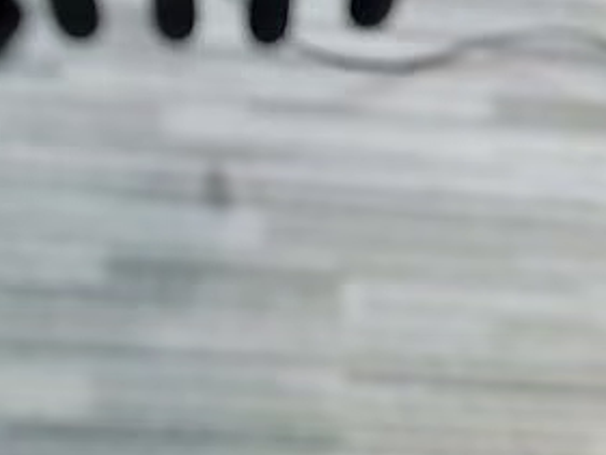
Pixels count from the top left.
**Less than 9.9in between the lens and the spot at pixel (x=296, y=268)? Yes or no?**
No.

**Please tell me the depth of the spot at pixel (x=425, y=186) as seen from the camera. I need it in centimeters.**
47.8cm.

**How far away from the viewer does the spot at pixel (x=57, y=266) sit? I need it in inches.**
16.8in.

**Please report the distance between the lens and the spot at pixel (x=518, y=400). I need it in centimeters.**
45.0cm.

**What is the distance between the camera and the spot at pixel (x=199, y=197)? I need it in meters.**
0.453m.

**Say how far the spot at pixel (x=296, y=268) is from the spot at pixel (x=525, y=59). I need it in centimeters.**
25.1cm.

